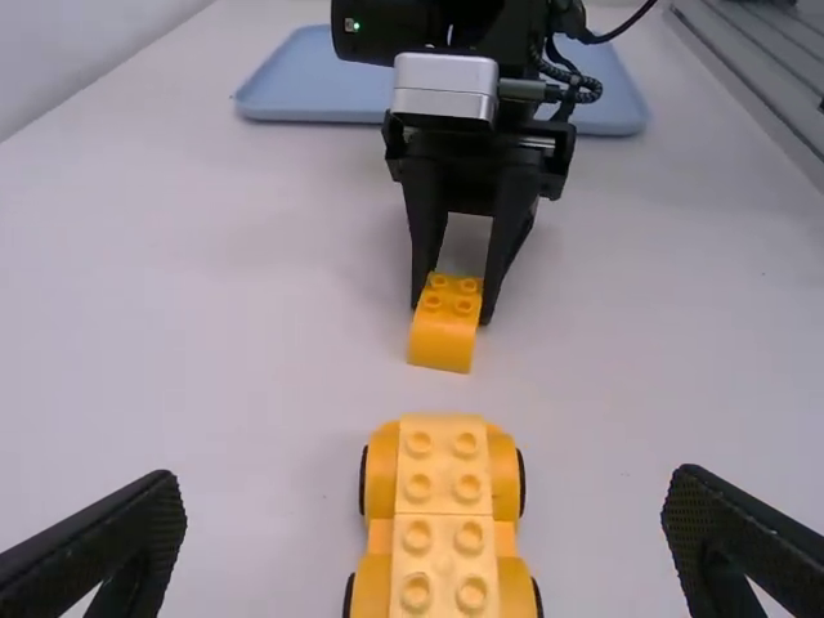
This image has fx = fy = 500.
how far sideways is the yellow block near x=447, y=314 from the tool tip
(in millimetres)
right: 12
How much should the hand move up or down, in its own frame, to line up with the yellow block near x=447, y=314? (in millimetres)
down: 38
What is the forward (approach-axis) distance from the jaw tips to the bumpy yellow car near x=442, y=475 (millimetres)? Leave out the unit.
60
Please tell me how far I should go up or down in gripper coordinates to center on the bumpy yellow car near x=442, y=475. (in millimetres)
down: 52
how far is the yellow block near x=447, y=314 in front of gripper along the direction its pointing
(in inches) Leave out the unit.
6.1
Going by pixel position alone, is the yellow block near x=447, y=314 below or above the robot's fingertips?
above
